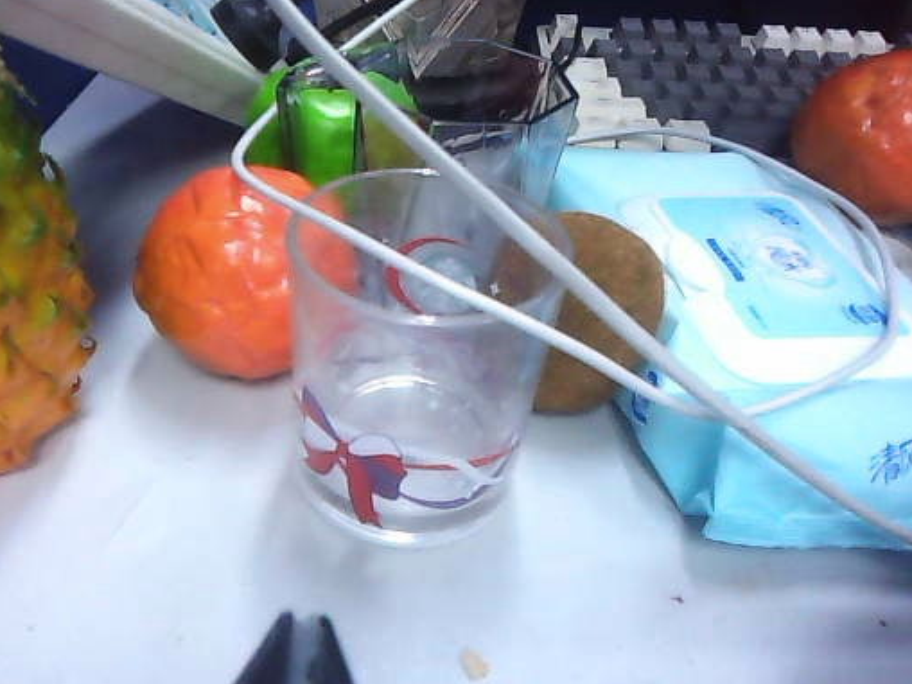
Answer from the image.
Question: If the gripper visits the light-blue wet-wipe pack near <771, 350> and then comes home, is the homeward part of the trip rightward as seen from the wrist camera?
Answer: no

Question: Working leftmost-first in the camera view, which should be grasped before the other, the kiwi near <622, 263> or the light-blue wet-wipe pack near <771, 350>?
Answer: the kiwi

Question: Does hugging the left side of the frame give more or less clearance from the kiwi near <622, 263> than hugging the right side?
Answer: more

